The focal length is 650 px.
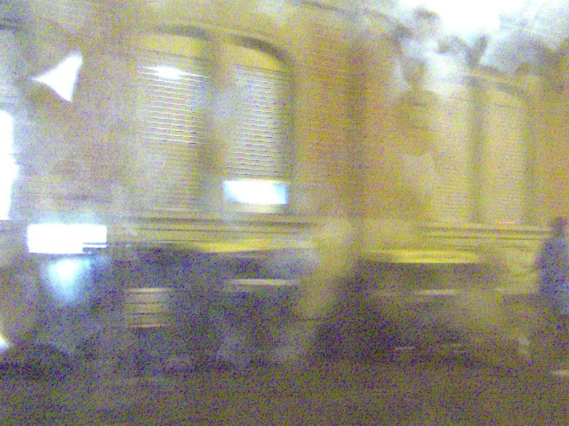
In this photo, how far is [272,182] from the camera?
854cm

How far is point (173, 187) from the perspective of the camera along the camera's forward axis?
25.8 feet

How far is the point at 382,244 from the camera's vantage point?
8.71m

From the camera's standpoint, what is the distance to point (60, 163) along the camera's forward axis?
7200 millimetres

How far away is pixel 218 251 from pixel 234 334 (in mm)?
880

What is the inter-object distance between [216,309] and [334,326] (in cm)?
194

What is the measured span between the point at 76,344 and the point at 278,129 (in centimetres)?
349

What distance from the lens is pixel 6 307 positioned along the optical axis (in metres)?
7.12

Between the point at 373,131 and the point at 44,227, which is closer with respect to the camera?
the point at 44,227

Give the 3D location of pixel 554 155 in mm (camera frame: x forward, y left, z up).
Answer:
(10232, -4369, 898)

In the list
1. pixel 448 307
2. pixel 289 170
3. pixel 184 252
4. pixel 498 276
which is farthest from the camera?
pixel 498 276

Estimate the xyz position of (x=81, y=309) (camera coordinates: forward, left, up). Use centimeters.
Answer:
(677, 204, -94)

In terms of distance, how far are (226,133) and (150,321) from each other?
2.50 metres

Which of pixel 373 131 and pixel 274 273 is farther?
pixel 373 131

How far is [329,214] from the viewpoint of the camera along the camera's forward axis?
28.1ft

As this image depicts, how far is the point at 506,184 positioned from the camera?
32.9 feet

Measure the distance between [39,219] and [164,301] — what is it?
62.0 inches

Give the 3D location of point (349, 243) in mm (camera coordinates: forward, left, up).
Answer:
(8660, -880, -387)

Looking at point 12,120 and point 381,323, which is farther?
point 381,323

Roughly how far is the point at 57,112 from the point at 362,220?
3875mm

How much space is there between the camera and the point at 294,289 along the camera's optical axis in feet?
24.5

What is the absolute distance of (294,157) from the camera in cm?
837

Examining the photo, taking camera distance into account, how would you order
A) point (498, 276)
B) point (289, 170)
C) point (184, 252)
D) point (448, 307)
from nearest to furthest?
point (184, 252) → point (448, 307) → point (289, 170) → point (498, 276)
